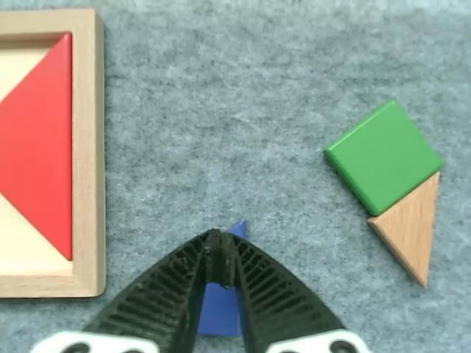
Operator: Looking at the picture, what's the actual width of the green square block? No need to be exact. Reply in plain English.
Robot: 0.04 m, roughly.
